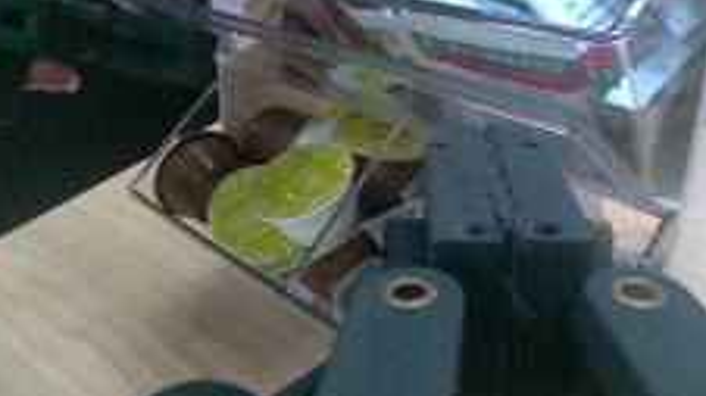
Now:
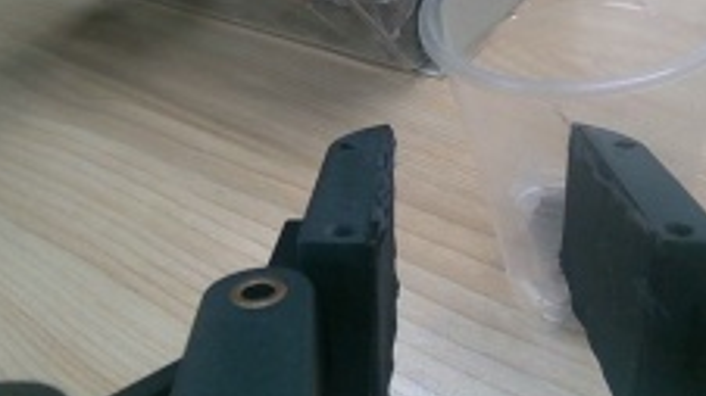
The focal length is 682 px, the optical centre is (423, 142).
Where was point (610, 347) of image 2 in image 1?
on the gripper
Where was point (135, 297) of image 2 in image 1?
out of view
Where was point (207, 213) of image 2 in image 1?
out of view
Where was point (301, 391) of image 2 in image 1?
on the gripper
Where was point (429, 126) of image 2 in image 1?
out of view
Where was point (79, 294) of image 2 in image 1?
out of view
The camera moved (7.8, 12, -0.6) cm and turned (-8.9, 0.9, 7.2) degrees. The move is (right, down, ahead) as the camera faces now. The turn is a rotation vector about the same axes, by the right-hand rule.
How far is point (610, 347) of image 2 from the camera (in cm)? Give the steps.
Same point in image 1: it moves with the camera, so can't triangulate
Depth by eye ≈ 8.8 cm
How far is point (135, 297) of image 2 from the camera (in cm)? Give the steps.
Same point in image 1: out of view, so can't triangulate
Depth by eye ≈ 23.1 cm
